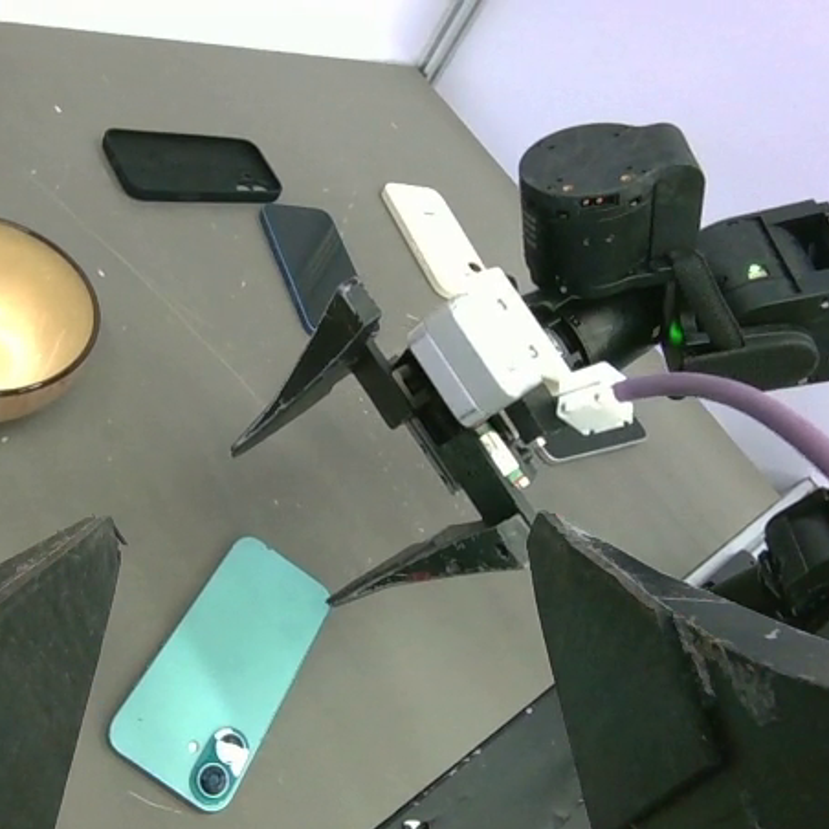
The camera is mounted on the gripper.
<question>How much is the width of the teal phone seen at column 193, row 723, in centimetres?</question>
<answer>Around 7.0 cm</answer>
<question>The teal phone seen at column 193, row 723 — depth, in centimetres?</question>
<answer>Around 36.4 cm</answer>
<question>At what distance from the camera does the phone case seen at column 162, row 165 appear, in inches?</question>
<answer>Around 23.8 in</answer>
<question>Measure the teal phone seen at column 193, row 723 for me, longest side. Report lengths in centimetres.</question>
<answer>Around 14.3 cm</answer>
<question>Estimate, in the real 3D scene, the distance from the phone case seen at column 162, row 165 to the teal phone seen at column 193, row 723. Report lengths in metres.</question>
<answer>Around 0.453 m</answer>
